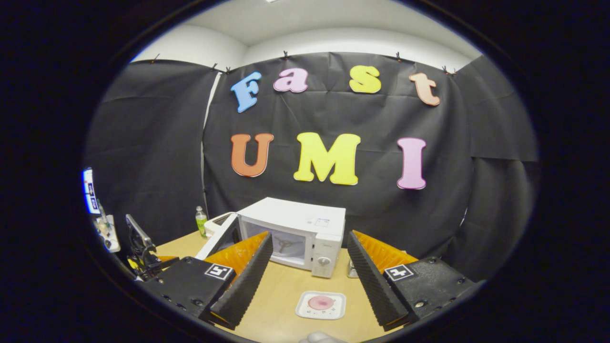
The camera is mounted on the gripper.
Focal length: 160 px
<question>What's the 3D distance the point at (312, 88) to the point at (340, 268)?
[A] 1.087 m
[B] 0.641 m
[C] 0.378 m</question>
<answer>A</answer>
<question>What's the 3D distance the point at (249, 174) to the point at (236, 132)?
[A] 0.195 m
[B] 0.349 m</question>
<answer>B</answer>
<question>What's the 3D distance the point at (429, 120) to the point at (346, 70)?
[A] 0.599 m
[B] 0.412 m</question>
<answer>A</answer>
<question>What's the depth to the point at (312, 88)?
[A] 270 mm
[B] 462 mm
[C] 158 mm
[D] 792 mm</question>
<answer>D</answer>
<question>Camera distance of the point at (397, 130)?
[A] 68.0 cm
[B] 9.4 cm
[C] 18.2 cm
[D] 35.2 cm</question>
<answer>A</answer>
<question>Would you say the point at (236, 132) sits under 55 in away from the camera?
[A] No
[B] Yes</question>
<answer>B</answer>
